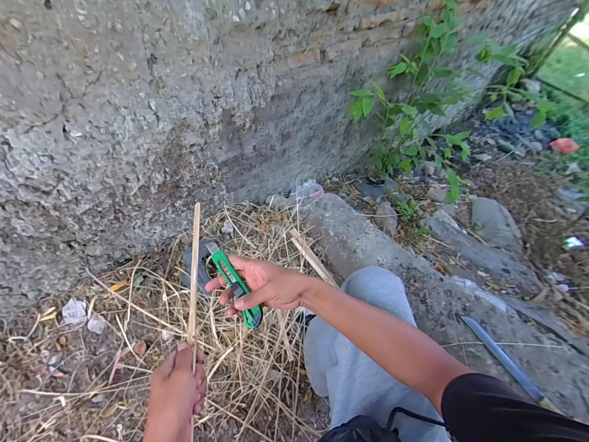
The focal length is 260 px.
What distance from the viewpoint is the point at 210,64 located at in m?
0.636

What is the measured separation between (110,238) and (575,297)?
1.863 m

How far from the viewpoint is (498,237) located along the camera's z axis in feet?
4.512

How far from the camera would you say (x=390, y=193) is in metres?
1.508

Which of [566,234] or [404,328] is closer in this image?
[404,328]

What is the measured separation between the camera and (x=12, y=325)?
2.279 ft

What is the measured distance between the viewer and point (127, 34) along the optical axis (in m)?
0.497

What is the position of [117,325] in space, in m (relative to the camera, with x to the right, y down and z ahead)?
(-0.513, 0.302, 0.749)

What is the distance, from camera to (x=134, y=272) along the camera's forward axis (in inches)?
31.31

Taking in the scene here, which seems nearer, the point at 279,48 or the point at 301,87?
the point at 279,48

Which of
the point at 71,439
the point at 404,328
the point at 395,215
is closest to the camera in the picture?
the point at 404,328

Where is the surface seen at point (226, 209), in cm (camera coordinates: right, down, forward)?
(-25.4, -4.3, 96.8)

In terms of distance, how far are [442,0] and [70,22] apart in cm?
148.4

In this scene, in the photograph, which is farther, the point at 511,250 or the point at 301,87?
the point at 511,250

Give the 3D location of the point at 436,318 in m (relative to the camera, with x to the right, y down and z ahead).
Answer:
(0.430, 0.296, 0.787)

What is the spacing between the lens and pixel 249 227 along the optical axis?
3.221ft

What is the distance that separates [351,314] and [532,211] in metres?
2.348

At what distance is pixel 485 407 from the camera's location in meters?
0.303

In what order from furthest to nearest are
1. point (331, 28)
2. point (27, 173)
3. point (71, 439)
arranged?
point (331, 28) → point (71, 439) → point (27, 173)

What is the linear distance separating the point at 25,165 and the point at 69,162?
6.8cm

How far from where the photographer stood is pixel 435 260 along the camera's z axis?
1.178 m

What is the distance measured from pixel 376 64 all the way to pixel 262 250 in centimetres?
92.1

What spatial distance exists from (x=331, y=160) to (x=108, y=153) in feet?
3.147
